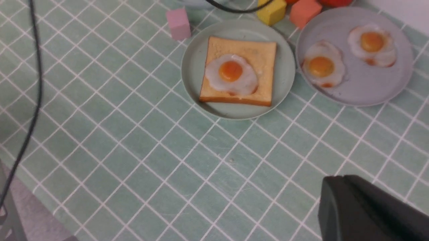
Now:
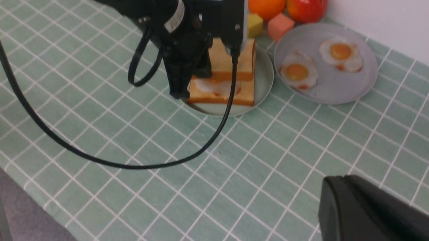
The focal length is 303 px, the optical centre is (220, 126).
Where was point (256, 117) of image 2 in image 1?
[273, 120]
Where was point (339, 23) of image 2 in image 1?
[373, 6]
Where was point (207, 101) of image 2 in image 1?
[221, 101]
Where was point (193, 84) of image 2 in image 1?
[206, 81]
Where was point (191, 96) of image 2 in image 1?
[204, 95]
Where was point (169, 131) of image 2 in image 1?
[179, 133]
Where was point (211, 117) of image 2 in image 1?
[225, 119]
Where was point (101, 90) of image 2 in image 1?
[109, 85]
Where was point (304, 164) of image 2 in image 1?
[323, 174]
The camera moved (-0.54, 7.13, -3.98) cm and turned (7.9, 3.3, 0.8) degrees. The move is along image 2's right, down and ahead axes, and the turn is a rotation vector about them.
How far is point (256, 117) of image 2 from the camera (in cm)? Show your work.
In image 1: (273, 120)
Lens distortion: small
With the camera's turn undone = (273, 120) rotated by (-7.9, -3.3, -0.8) degrees = (256, 161)
Disparity in y = 161 - 117 = 44 px
Pixels from centre = 161 - 126 = 35 px
Depth = (focal length · move down - pixels from centre · move ahead) / disparity = (303 · 7.13 - 35 · (-3.98)) / 44 = (2160.39 - (-139.3)) / 44 = 2299.69 / 44 = 52.3 cm
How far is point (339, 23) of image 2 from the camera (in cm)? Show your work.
In image 1: (373, 6)
Lens distortion: small
With the camera's turn undone = (373, 6) rotated by (-7.9, -3.3, -0.8) degrees = (344, 53)
Disparity in y = 53 - 23 = 30 px
Pixels from centre = 53 - 126 = -73 px
Depth = (focal length · move down - pixels from centre · move ahead) / disparity = (303 · 7.13 - (-73) · (-3.98)) / 30 = (2160.39 - 290.54) / 30 = 1869.85 / 30 = 62.3 cm
